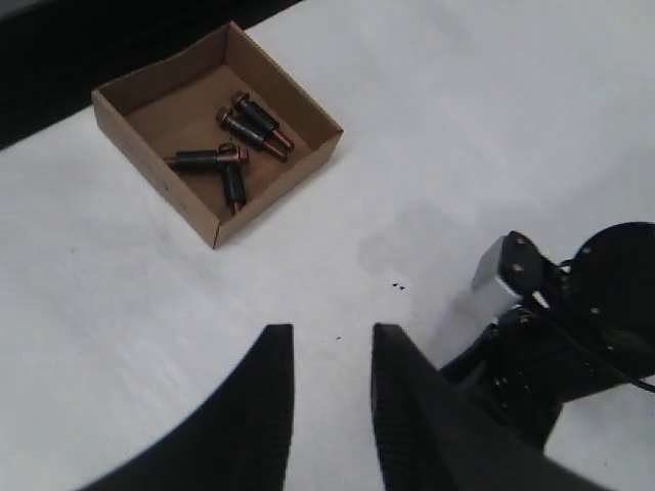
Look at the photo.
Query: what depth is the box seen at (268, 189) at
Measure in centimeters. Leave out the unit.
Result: 41.5
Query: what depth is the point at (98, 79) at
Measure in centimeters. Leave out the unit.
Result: 47.4
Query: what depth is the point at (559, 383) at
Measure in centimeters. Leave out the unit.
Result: 30.4
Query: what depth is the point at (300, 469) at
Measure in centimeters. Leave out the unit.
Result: 38.0
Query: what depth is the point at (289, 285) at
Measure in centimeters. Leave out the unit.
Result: 43.7
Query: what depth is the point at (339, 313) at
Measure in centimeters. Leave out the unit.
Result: 43.9
